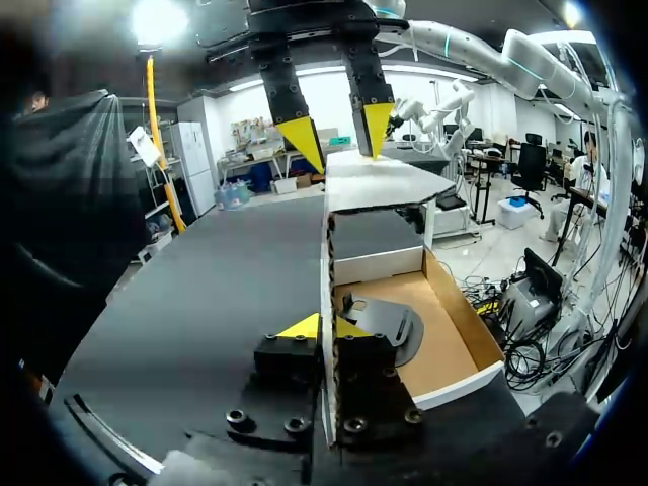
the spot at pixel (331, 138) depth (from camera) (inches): 168.4
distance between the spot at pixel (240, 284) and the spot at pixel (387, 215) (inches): 13.7
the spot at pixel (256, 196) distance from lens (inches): 166.0
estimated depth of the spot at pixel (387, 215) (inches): 19.0
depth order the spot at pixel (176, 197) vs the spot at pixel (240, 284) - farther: spot at pixel (176, 197)
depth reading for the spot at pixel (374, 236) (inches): 15.7
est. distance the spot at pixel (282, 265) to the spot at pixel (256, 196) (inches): 165.0
